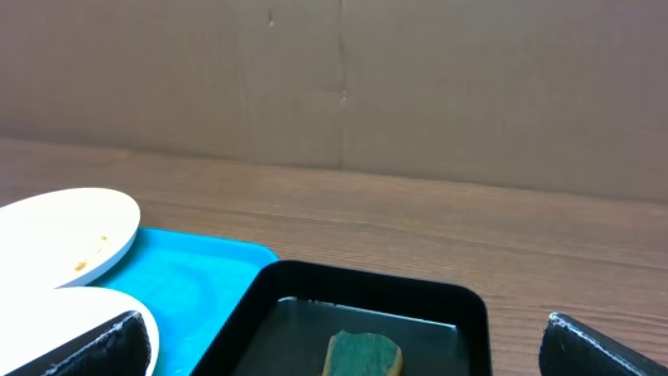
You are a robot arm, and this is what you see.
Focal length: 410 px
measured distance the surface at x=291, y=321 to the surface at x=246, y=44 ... 435 mm.
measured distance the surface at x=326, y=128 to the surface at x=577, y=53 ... 358 mm.
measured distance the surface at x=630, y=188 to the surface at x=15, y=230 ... 787 mm.
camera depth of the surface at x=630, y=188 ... 568 mm.
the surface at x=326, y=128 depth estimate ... 646 mm.
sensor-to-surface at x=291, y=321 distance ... 348 mm.
